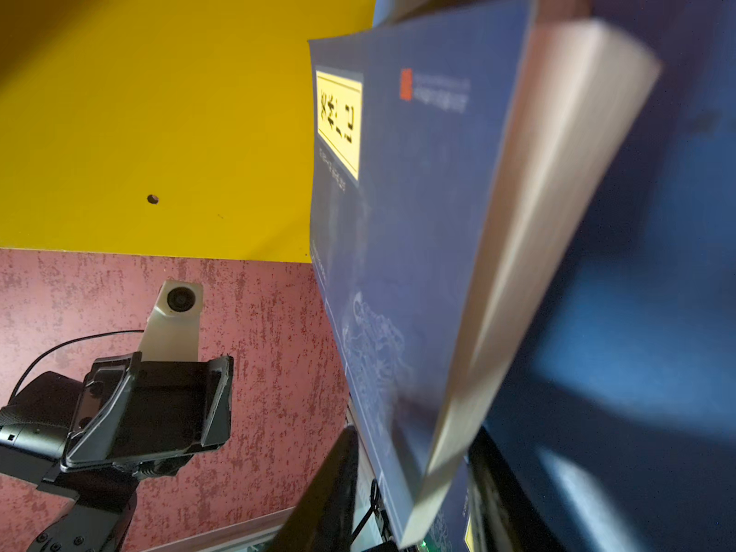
To reach the yellow label located at [340, 93] starting at the book located at [478, 106], which would be the wrong way to move in the image, left or right?
Right
In a left-right flipped copy of this picture, which side would the yellow label located at [340, 93] be on relative to the book located at [478, 106], right or left?
Right
